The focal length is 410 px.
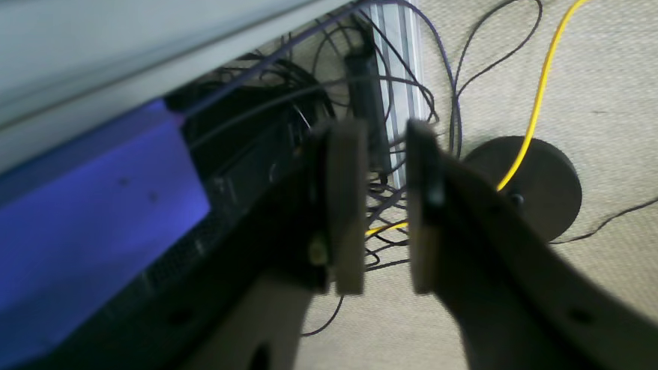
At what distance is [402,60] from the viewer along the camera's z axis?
1.903ft

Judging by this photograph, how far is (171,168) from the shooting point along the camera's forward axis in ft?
0.468

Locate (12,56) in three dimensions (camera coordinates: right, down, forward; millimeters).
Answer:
(-82, -34, 117)

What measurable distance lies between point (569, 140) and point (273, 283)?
25.20 inches

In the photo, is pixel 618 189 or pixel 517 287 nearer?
pixel 517 287

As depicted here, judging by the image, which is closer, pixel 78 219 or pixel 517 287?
pixel 517 287

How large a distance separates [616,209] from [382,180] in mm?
389

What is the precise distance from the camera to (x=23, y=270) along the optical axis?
0.106 meters

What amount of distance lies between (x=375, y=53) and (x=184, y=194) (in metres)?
0.507

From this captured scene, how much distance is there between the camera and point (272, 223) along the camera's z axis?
84 millimetres

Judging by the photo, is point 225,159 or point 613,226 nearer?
point 225,159

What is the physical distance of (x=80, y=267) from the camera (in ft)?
0.388

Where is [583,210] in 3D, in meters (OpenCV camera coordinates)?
(0.427, 0.044, 0.641)

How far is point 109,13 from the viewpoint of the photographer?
0.463 feet

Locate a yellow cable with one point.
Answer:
(550, 52)

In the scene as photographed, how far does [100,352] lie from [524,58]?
2.004 feet

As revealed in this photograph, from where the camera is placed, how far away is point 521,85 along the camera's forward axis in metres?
0.566

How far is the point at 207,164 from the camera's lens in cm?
49.8
